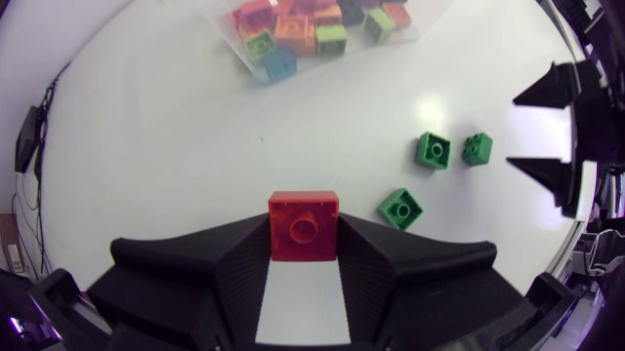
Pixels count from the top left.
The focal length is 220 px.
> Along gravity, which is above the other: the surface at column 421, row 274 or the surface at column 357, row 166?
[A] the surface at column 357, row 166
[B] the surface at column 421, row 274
B
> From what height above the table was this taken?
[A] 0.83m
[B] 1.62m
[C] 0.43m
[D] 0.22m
D
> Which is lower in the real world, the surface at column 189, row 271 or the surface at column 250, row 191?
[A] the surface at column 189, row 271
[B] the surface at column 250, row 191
B
